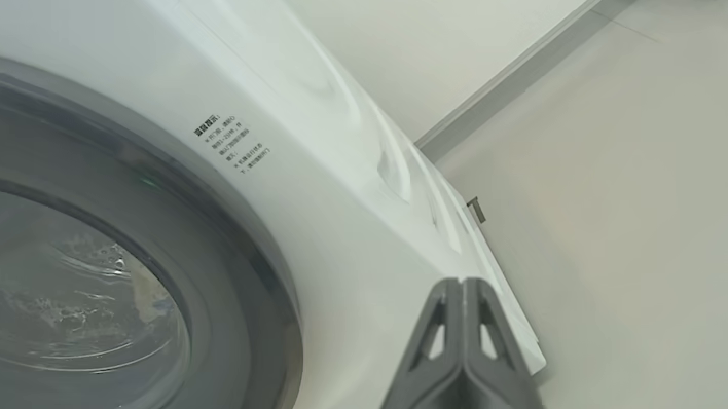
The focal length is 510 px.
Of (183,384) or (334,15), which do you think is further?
(334,15)

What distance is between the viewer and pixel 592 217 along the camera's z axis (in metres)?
0.68

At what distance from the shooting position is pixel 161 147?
0.39 m

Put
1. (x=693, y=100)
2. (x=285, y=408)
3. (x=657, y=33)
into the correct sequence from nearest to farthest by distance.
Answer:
(x=285, y=408) → (x=693, y=100) → (x=657, y=33)

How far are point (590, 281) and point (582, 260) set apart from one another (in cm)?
4.2

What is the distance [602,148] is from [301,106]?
53.7cm

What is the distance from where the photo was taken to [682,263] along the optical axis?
0.52m

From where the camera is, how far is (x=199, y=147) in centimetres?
39.6

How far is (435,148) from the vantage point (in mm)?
1133

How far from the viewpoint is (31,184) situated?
1.317 ft

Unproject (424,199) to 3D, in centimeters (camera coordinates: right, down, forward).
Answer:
(7.0, -0.5, 58.3)

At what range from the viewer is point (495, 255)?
780mm

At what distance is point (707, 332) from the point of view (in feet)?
1.46

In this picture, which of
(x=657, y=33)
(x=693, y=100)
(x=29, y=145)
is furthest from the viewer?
(x=657, y=33)

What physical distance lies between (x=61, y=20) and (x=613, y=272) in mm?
582

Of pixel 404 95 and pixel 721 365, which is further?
pixel 404 95

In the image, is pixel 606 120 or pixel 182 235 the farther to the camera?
pixel 606 120

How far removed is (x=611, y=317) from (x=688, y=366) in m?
0.12

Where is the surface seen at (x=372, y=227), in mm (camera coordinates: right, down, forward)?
(8, 21, 433)

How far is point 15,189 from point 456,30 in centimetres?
76.4

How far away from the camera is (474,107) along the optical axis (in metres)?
1.10

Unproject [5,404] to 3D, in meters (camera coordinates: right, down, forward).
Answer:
(-0.360, 0.201, 0.519)

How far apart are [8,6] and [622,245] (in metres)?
0.63
